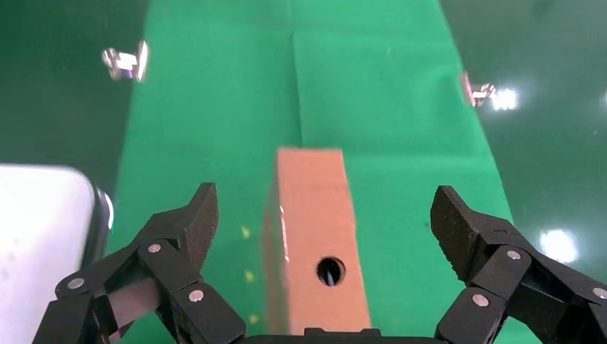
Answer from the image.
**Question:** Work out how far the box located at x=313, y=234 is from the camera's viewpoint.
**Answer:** 21.5 centimeters.

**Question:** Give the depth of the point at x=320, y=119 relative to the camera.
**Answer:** 56.3 centimeters.

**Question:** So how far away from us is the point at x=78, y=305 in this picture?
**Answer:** 8.1 centimeters.

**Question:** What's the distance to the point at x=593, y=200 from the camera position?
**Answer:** 54.0 centimeters.

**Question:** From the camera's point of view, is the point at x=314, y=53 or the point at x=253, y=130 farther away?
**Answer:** The point at x=314, y=53.

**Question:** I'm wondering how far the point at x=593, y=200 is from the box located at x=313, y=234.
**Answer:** 56.7 centimeters.

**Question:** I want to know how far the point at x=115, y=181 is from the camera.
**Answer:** 48.8 centimeters.

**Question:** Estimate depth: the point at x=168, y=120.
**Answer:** 53.6 centimeters.

